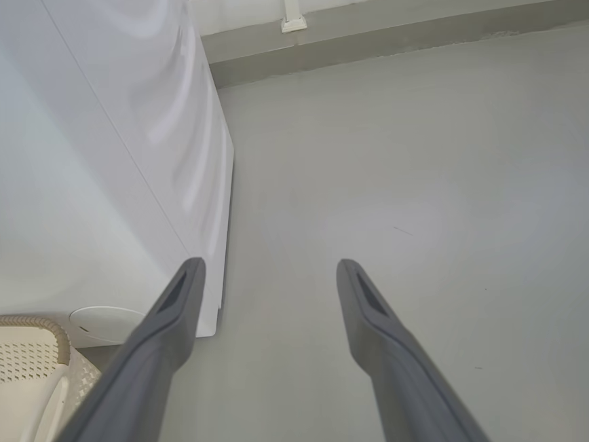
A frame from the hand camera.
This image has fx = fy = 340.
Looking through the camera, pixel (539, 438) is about 313 millimeters away.
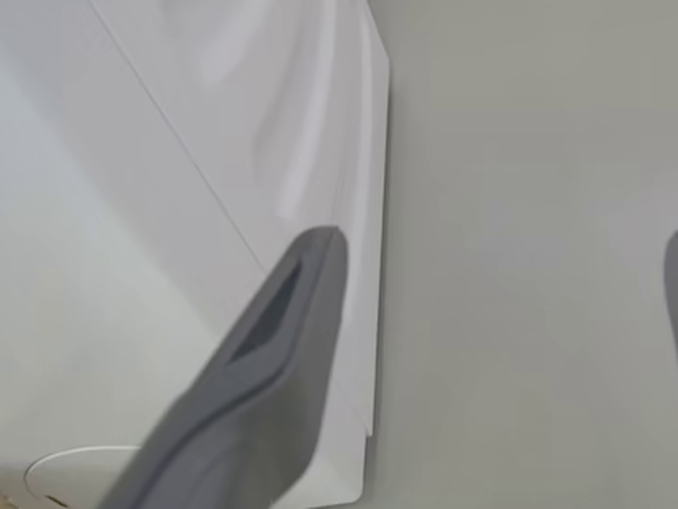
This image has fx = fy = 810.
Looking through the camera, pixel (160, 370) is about 359 millimeters away.
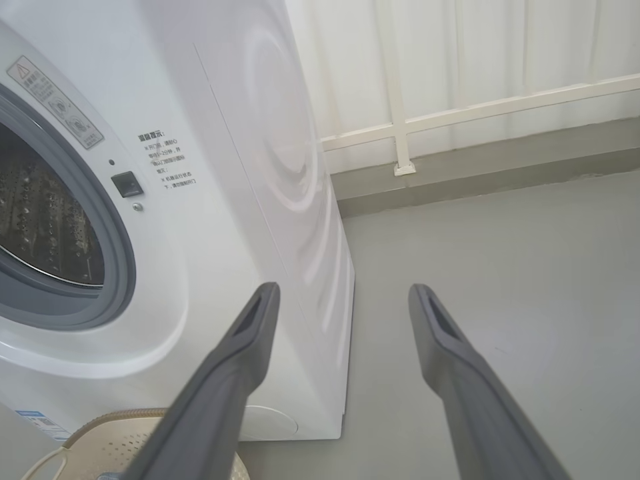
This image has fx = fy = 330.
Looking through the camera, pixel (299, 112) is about 530 millimeters away.
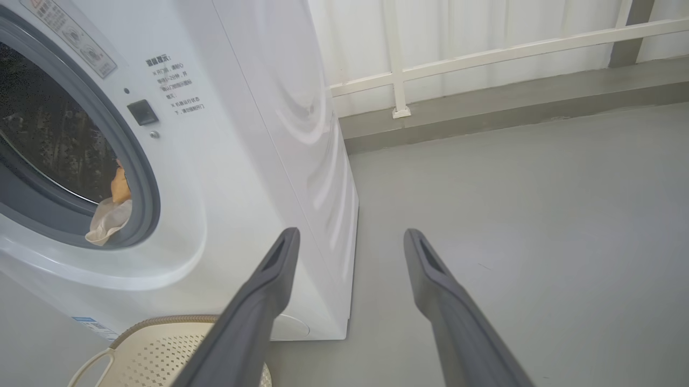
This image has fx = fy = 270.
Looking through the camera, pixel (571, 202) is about 600 millimeters away.
